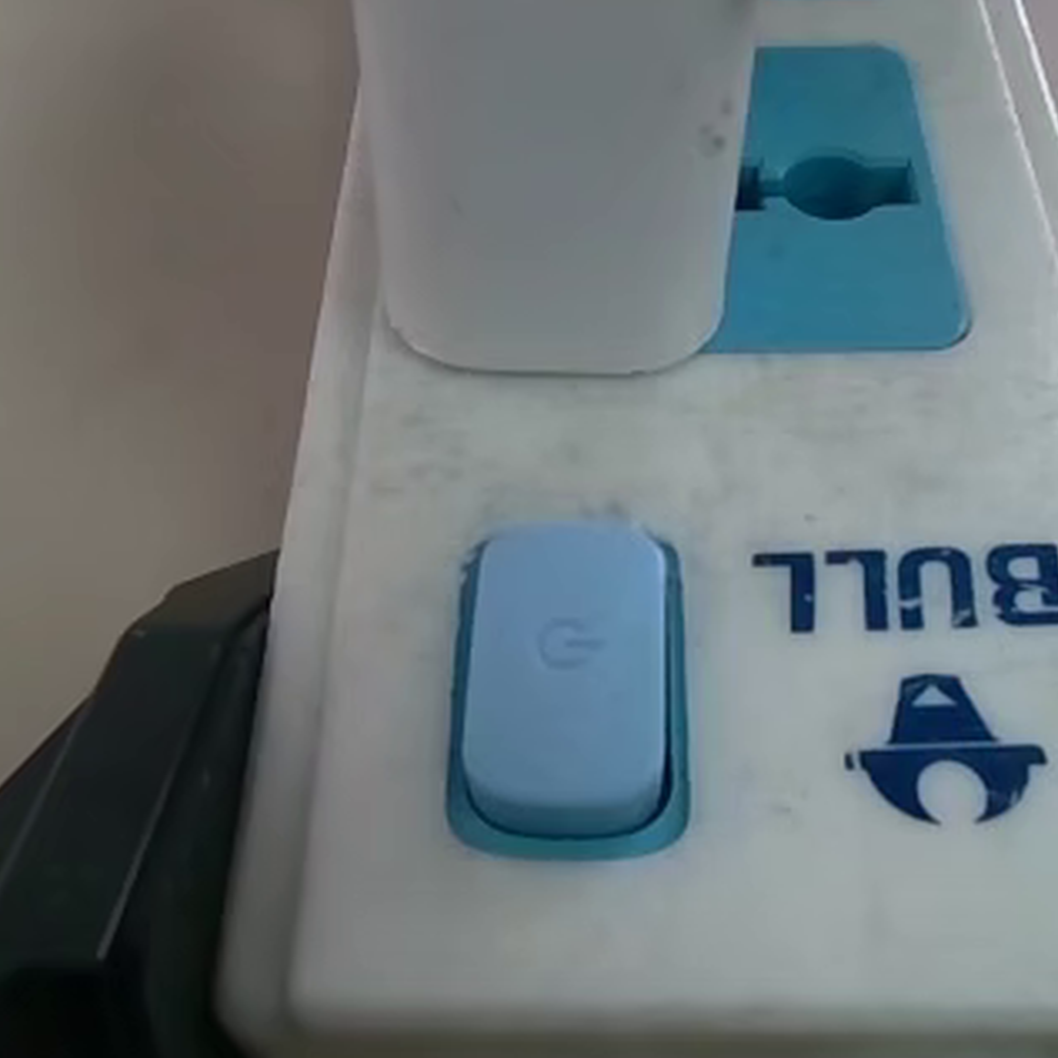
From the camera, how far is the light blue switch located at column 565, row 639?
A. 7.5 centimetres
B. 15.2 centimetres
A
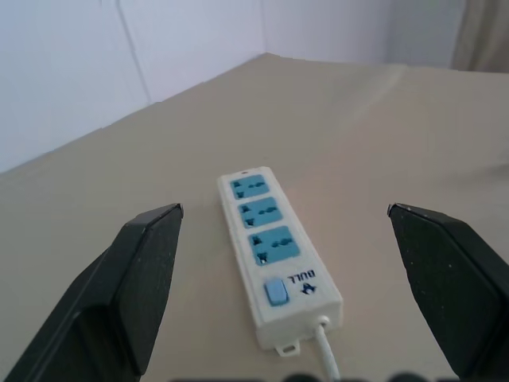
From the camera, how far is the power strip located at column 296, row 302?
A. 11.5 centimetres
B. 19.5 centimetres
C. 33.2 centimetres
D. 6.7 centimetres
B
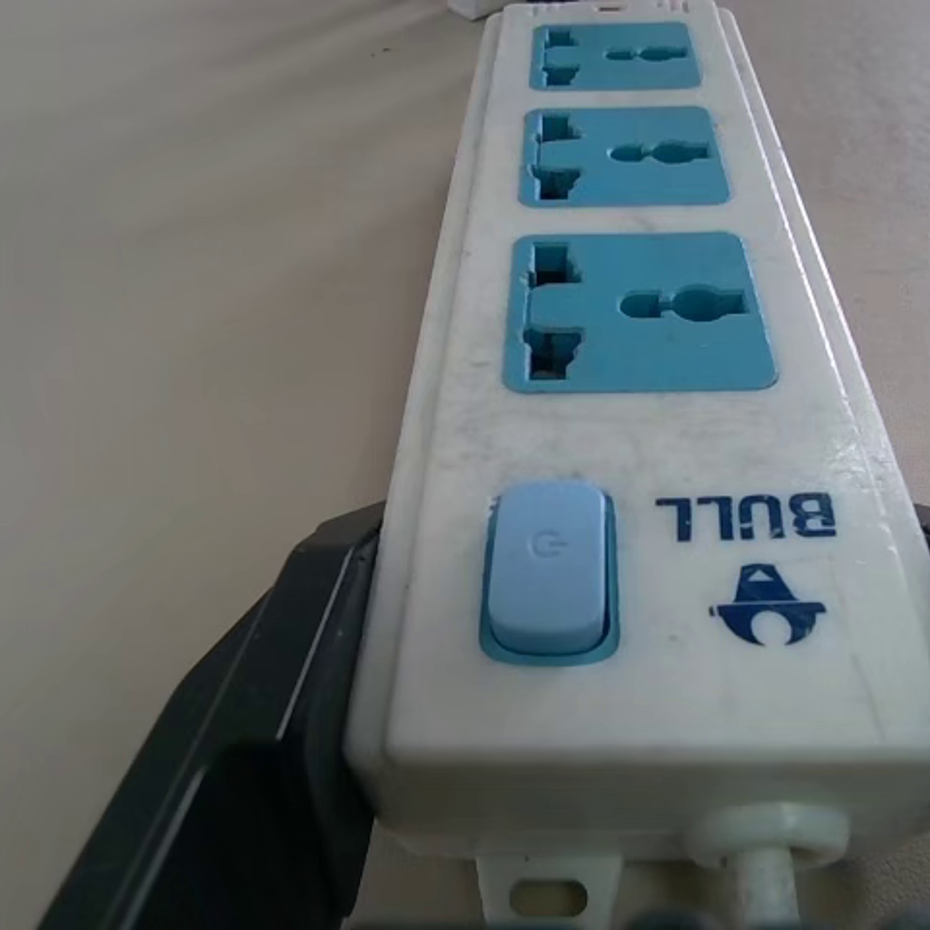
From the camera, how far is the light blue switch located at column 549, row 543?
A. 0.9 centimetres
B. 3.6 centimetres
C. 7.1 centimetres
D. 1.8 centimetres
C
